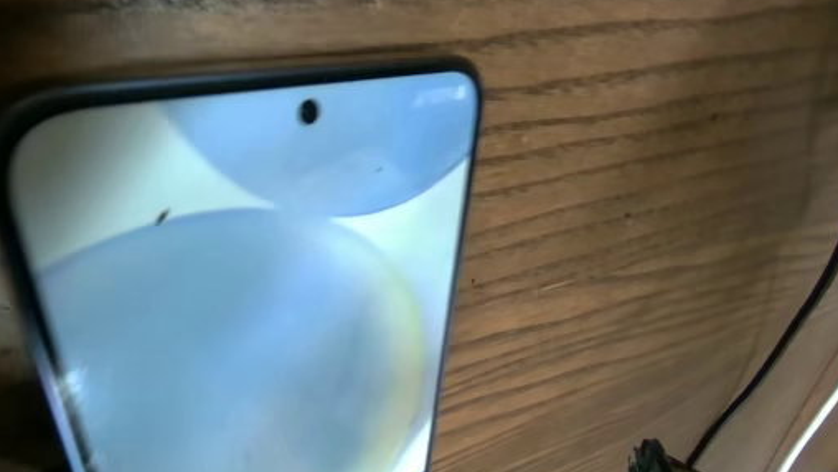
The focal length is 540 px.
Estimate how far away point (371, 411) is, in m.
0.117
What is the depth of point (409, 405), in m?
0.123
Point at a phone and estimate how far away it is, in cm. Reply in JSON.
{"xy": [226, 208], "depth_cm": 7.8}
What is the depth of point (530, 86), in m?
0.109
